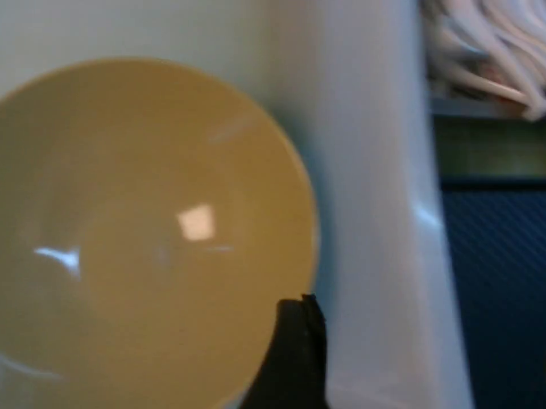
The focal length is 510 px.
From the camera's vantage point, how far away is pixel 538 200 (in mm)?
495

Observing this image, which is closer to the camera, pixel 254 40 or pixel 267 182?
pixel 267 182

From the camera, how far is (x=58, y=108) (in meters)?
0.312

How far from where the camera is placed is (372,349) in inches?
12.23

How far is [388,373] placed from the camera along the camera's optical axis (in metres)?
0.295

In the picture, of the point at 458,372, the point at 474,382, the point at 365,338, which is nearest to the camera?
the point at 458,372

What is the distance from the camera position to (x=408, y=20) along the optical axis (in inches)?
12.37

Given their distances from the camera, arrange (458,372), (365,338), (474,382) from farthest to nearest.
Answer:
(474,382) > (365,338) > (458,372)

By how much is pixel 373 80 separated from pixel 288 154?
2.80 inches

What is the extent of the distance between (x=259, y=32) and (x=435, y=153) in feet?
0.631

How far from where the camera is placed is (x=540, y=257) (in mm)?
475

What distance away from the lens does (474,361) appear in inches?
16.59

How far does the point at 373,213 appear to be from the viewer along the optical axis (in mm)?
319

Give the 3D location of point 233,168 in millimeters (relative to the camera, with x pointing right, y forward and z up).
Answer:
(-27, 353, 25)

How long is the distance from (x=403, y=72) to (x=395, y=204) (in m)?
0.079

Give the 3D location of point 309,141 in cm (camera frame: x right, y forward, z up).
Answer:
(2.9, 40.5, 4.9)

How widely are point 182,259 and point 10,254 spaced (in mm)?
113

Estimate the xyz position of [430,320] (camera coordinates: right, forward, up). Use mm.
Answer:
(80, 265, -59)

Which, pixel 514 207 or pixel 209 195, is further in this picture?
pixel 514 207

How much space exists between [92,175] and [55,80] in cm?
7.2

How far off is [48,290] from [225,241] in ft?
0.395

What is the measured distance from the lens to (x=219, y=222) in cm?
36.3

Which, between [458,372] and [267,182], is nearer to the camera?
[458,372]
